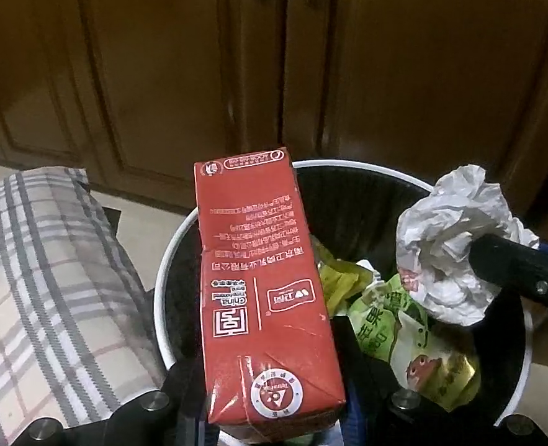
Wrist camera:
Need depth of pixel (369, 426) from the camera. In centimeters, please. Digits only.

6.9

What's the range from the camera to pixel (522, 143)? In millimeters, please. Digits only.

483

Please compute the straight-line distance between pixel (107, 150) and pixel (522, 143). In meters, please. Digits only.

0.750

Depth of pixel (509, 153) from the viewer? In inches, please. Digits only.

19.7

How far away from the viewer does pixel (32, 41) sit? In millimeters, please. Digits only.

590

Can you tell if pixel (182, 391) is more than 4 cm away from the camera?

yes

